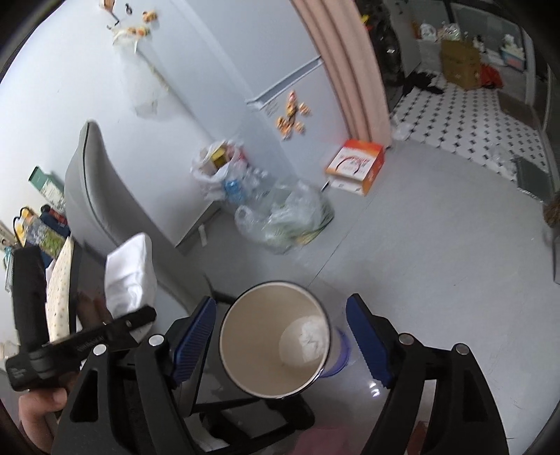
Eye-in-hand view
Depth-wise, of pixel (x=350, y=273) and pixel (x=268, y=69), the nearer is pixel (x=268, y=69).
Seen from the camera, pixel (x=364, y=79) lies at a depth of 66.1 centimetres.
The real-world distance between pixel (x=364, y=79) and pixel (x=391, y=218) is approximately 60.8 centimetres.
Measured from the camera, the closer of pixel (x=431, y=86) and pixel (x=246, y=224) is pixel (x=246, y=224).
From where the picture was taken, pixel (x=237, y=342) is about 45.0 centimetres away.
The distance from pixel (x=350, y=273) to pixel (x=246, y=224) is 44.8 centimetres.
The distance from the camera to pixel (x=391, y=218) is 82.1 centimetres.
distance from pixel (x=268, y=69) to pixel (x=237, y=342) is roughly 82.3 centimetres
